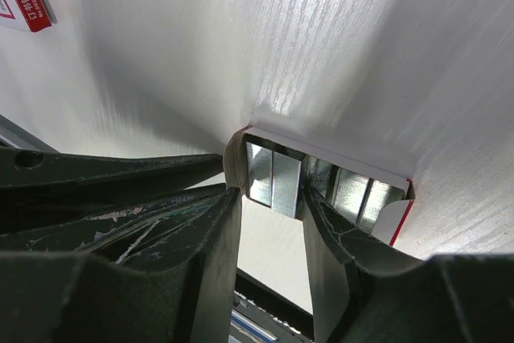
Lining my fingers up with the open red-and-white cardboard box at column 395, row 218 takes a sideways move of 1.9 inches right.
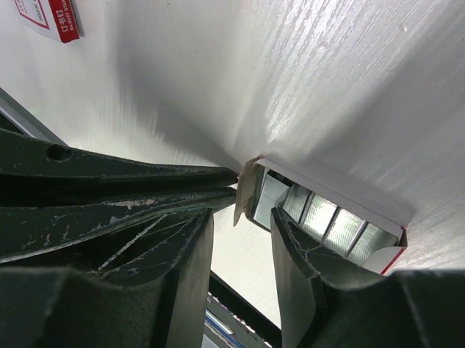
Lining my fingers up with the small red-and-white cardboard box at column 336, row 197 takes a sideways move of 1.6 inches right.
